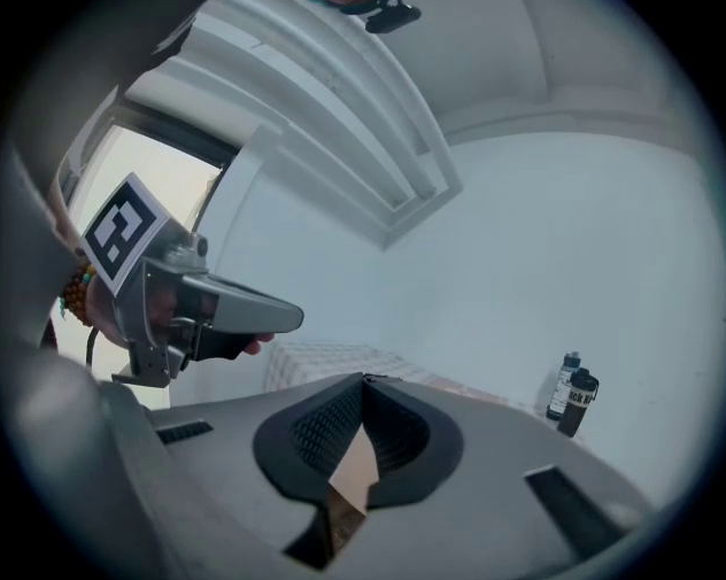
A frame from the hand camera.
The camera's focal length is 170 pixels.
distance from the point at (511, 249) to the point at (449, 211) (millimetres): 460
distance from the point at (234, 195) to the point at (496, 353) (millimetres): 1290
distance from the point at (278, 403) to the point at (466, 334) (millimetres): 909
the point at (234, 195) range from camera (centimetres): 52.3
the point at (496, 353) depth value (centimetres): 65.3
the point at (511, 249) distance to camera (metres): 0.702
